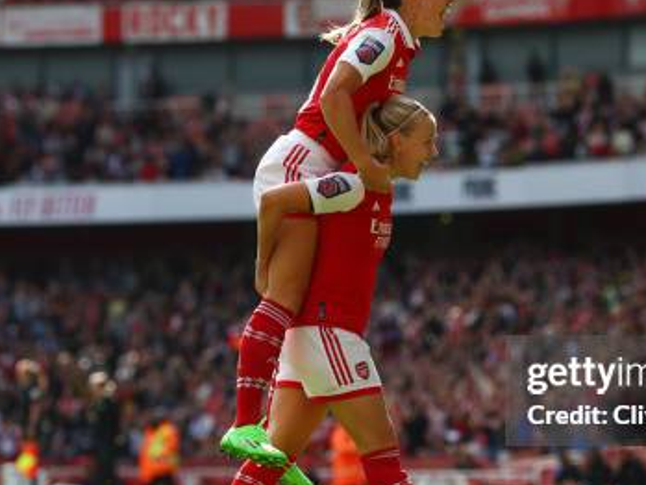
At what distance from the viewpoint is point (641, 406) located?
74.4 feet

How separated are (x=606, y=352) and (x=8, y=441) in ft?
59.4

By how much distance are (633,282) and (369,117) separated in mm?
30208

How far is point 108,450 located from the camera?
106ft

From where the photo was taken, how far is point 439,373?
37232 mm

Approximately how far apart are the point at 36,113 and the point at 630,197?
1534cm

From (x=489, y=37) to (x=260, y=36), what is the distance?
5620 mm

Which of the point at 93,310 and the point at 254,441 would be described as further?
the point at 93,310

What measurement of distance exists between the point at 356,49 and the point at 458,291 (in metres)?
33.1

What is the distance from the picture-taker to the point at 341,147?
9040mm

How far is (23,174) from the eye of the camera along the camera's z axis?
47.6 metres

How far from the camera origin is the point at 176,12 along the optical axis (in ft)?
164

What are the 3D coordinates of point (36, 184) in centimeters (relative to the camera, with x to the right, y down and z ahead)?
(-670, -136, 4742)

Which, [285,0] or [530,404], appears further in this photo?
[285,0]

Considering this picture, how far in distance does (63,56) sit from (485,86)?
37.9 ft

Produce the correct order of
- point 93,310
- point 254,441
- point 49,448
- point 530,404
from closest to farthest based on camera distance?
point 254,441 → point 530,404 → point 49,448 → point 93,310

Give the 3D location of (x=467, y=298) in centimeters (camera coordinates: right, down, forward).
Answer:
(295, 116, 4112)

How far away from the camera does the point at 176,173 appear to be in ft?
154

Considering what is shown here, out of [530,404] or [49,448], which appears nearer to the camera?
[530,404]

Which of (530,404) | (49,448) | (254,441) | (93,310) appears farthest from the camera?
(93,310)

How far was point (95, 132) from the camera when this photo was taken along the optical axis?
4866cm

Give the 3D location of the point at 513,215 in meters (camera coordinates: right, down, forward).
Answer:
(4.45, -0.63, 46.93)

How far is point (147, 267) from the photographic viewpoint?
49175 mm
